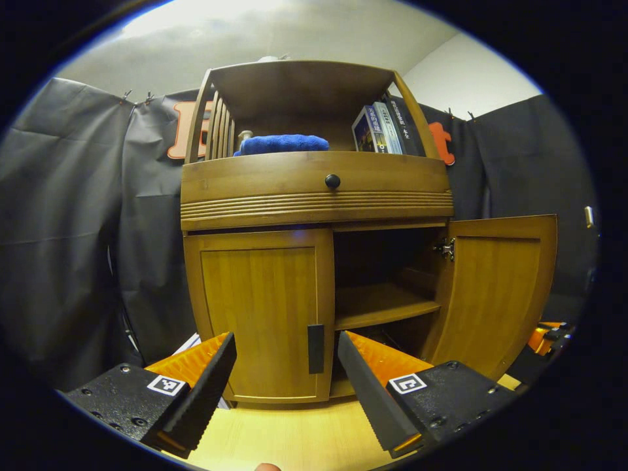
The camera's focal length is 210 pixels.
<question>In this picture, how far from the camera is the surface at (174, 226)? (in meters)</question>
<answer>0.610 meters</answer>
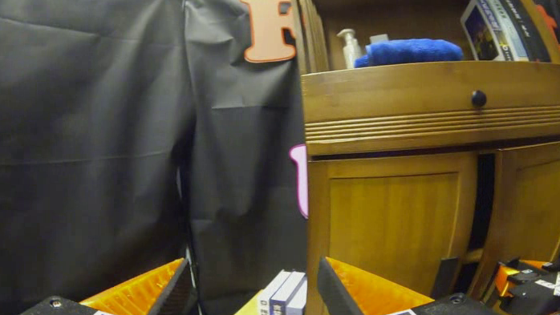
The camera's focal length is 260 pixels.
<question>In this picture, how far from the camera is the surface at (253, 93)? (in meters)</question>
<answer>0.765 meters</answer>
